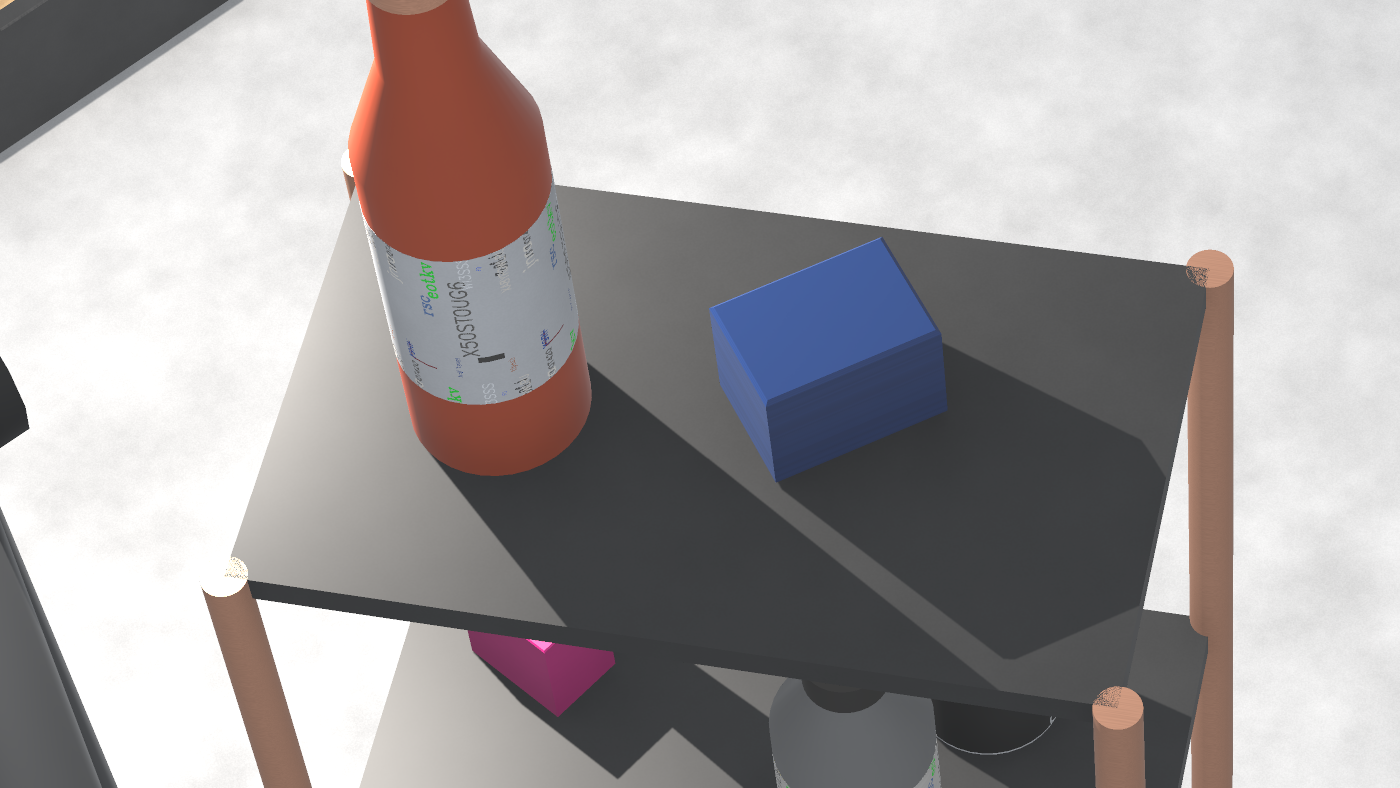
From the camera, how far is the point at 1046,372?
1.571m

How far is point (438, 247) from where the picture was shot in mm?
1468

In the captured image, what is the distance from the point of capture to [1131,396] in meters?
1.563

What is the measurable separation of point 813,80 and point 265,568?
0.978 meters

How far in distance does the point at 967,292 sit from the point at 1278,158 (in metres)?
0.866

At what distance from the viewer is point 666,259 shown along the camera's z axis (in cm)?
161.2

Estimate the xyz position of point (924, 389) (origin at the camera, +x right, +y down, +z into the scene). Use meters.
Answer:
(0.072, -0.001, 1.549)

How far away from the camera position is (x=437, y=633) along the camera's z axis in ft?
5.864

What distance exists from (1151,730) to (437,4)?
47.2 centimetres

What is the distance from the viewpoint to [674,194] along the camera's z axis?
2.451m

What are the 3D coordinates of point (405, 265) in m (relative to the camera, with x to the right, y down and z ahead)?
(-0.090, -0.039, 1.481)

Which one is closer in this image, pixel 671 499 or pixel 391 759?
pixel 671 499

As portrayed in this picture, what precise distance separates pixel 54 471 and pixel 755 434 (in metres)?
0.896

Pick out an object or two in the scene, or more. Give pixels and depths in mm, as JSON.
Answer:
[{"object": "block", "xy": [829, 359], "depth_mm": 1526}]

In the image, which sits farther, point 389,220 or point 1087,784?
point 1087,784

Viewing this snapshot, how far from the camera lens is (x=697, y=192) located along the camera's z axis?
2450 mm

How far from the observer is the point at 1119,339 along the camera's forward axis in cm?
157.6

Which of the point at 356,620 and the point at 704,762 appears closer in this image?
the point at 704,762
